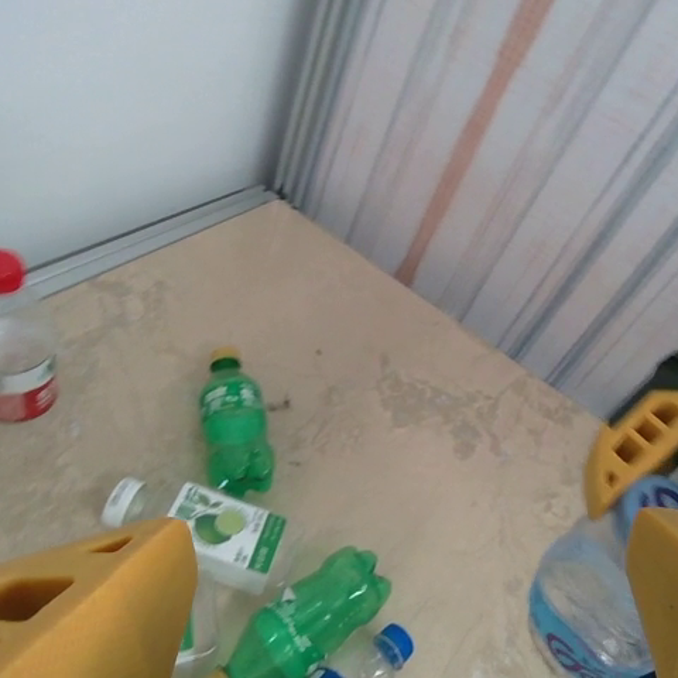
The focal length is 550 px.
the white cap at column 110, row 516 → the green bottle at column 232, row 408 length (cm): 13
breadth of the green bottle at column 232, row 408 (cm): 6
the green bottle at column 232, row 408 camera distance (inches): 20
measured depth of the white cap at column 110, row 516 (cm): 44
